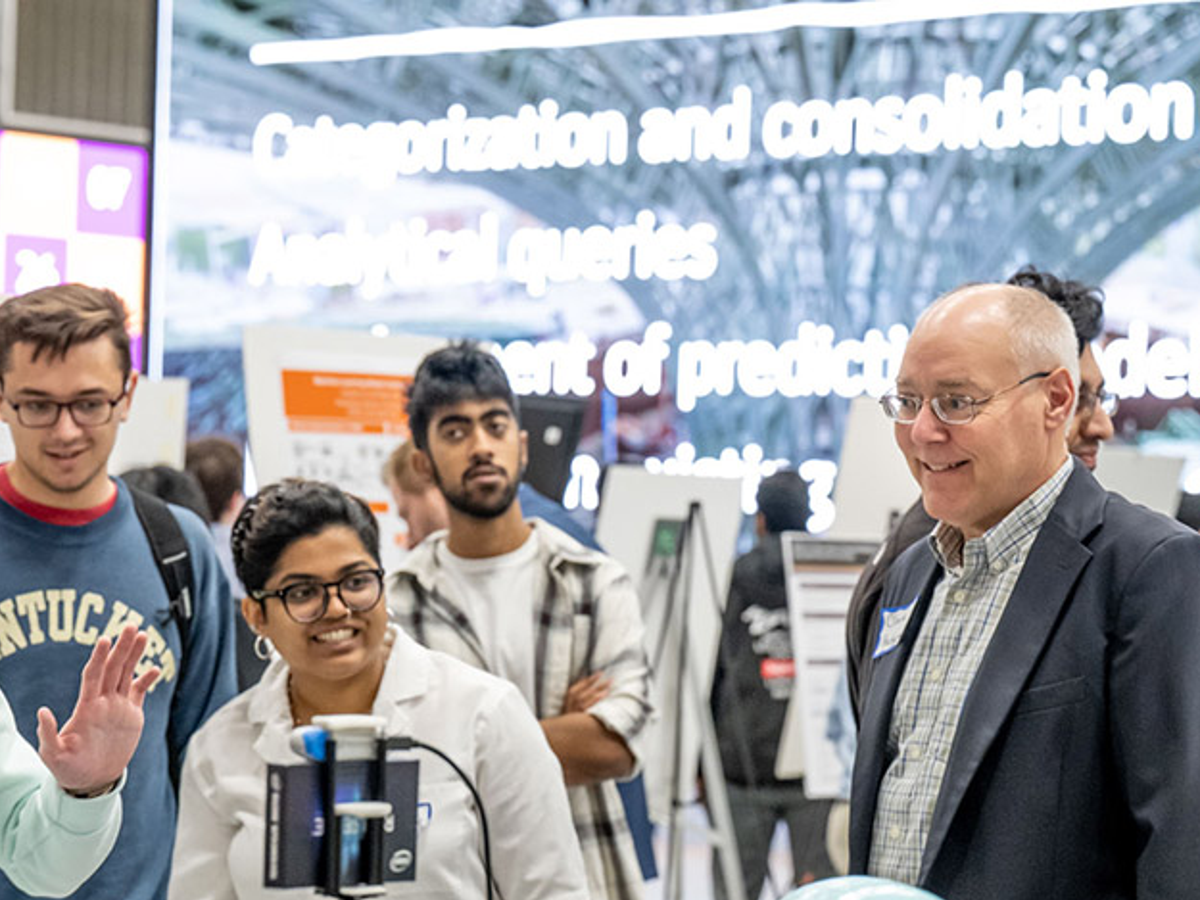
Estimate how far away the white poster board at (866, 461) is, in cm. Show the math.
Edge pixels: (874, 397), (847, 539)
True size ≈ 36.3 cm
Apparent size = sqrt((874 - 847)^2 + (539 - 397)^2) = 145 px
Focal length ≈ 2170 px
Depth = focal length * true size / apparent size = 2170 * 36.3 / 145 = 543.2 cm
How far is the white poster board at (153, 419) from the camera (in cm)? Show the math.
Edge pixels: (148, 377), (148, 465)
True size ≈ 19.8 cm
Apparent size = 465 - 377 = 88 px
Depth = focal length * true size / apparent size = 2170 * 19.8 / 88 = 488.2 cm
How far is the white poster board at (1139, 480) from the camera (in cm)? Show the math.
Edge pixels: (1094, 470), (1181, 489)
True size ≈ 23.0 cm
Apparent size = sqrt((1181 - 1094)^2 + (489 - 470)^2) = 89 px
Depth = focal length * true size / apparent size = 2170 * 23.0 / 89 = 560.8 cm
